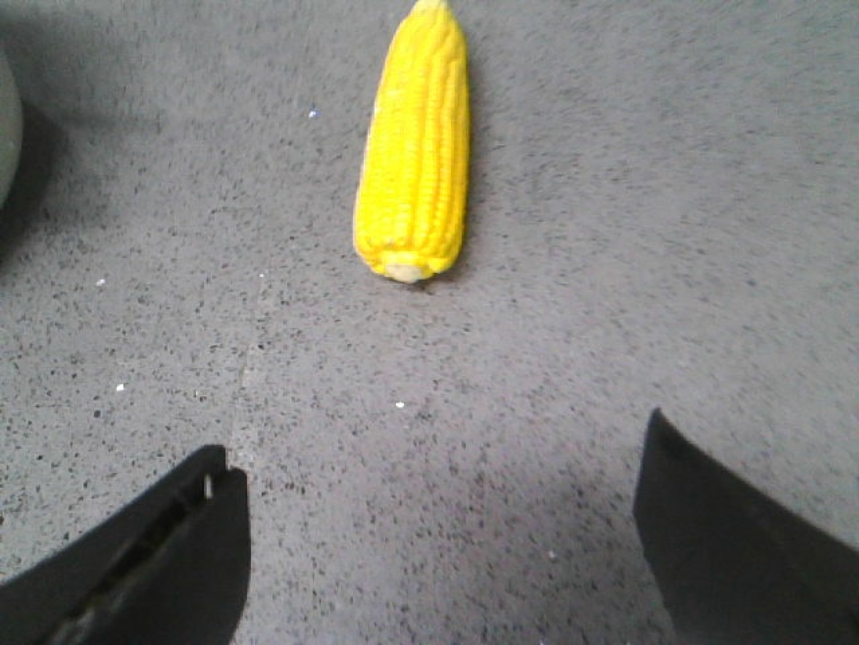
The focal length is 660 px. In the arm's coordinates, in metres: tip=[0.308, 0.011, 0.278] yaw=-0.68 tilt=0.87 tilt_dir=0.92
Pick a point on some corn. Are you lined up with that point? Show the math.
Corn: pixel (410, 202)
Going straight down, the gripper lands at: (456, 596)
Error right in the picture ≈ -0.015 m
Error up in the picture ≈ 0.157 m
Picture right, in the arm's axes = (cos(yaw), sin(yaw)) = (cos(-0.68), sin(-0.68)) = (0.778, -0.629)
Picture up, in the arm's axes = (-sin(yaw), cos(yaw)) = (0.629, 0.778)
Move = error right × picture right + error up × picture up = -0.015 × (0.778, -0.629) + 0.157 × (0.629, 0.778) = (0.087, 0.132) m
New position = tip + move = (0.308, 0.011) + (0.087, 0.132) = (0.395, 0.143) m
Distance to move = √(0.087² + 0.132²) = 0.158 m
Lined up (within 0.02 m)? 0.158 ≥ 0.02, so no
